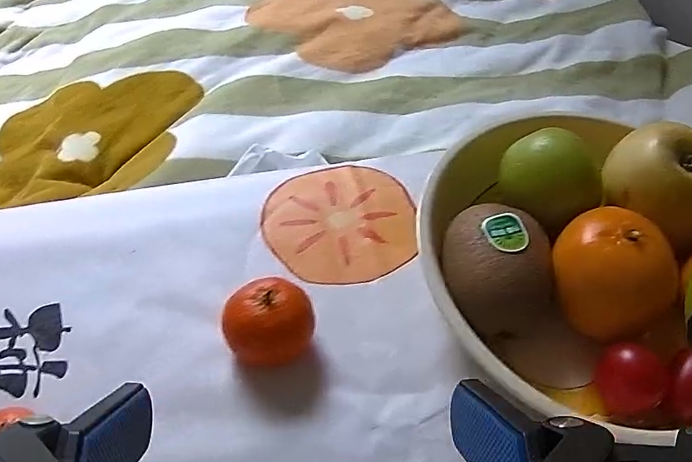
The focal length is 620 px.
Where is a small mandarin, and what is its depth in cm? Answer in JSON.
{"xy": [269, 321], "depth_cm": 25.1}
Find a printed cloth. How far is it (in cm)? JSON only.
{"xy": [113, 275], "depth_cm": 30.0}
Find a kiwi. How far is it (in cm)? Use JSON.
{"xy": [496, 259], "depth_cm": 24.6}
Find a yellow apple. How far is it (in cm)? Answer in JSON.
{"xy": [666, 176], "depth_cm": 25.2}
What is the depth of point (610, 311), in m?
0.23
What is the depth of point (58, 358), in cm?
27.0
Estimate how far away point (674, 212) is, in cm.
25.0
